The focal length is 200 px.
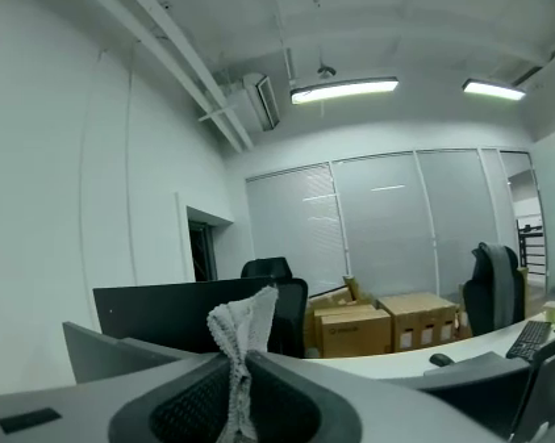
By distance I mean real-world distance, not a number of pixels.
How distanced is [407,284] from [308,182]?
185.0 centimetres

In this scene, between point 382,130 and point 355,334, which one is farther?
point 382,130

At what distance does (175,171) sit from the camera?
160.4 centimetres

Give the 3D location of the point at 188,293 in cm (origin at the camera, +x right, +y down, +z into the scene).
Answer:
(-21.4, 17.4, 43.1)

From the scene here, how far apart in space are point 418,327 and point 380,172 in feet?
6.18

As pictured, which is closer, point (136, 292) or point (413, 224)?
point (136, 292)

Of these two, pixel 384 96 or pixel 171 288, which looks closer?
pixel 171 288

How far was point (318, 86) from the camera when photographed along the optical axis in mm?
1947

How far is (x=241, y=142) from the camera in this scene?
2.86 metres

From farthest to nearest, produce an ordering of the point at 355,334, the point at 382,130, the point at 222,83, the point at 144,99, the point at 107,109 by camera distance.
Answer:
1. the point at 382,130
2. the point at 222,83
3. the point at 355,334
4. the point at 144,99
5. the point at 107,109

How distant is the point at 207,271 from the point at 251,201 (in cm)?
114.5

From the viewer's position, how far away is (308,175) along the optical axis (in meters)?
2.74

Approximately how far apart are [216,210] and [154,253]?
1181 millimetres

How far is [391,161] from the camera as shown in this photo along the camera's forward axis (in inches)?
102.00

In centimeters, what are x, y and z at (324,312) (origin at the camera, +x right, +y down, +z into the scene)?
(55.5, 100.2, 211.6)

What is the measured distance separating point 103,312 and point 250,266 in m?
0.99

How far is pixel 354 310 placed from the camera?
6.631ft

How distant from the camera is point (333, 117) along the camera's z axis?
2804 mm

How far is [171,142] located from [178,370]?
195.7cm

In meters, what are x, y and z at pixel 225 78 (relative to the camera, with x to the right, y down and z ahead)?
(-0.580, -1.849, 2.280)

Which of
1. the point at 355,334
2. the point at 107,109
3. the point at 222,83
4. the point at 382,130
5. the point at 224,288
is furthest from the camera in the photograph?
the point at 382,130

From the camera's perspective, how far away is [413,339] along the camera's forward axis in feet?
5.35

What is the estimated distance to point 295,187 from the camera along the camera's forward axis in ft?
9.01
